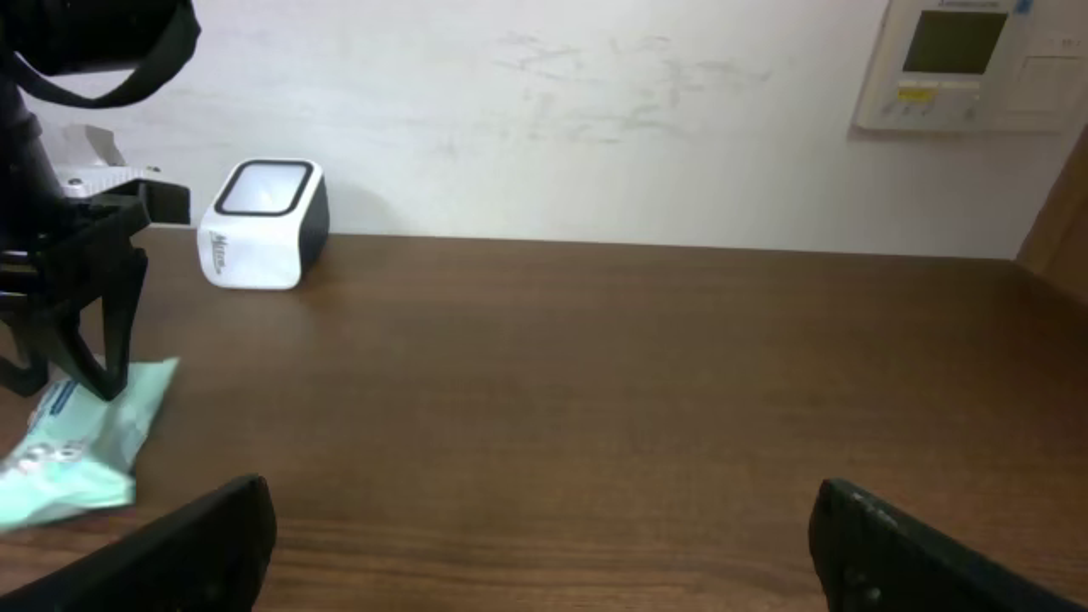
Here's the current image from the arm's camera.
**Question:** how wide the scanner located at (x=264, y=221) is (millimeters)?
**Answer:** 118 mm.

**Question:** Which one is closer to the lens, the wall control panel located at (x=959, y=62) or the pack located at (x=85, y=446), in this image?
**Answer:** The pack.

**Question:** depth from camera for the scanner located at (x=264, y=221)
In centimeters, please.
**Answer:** 48.8 cm.

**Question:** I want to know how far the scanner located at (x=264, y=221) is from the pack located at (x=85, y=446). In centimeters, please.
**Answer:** 25.5 cm.

